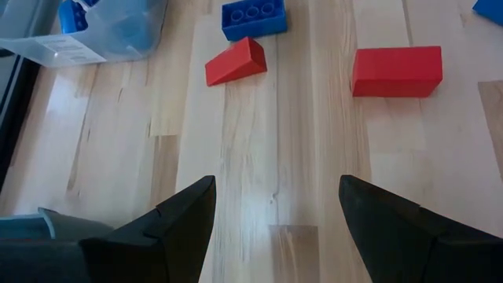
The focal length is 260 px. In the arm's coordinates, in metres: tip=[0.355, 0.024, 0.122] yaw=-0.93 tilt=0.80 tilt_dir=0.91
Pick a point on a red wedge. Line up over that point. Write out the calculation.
Red wedge: pixel (234, 62)
Where the gripper would land: (303, 220)
Gap right in the picture: about -0.051 m
Gap up in the picture: about 0.146 m
Picture right, in the arm's axes = (cos(yaw), sin(yaw)) = (cos(-0.93), sin(-0.93)) = (0.598, -0.802)
Picture up, in the arm's axes = (-sin(yaw), cos(yaw)) = (0.802, 0.598)
Move = gap right * picture right + gap up * picture up = -0.051 * (0.598, -0.802) + 0.146 * (0.802, 0.598) = (0.087, 0.128) m
Goal = tip + move = (0.355, 0.024) + (0.087, 0.128) = (0.442, 0.152) m
Length of the move = sqrt(0.087^2 + 0.128^2) = 0.155 m
Lined up already (within 0.02 m)? 0.155 >= 0.02, so no
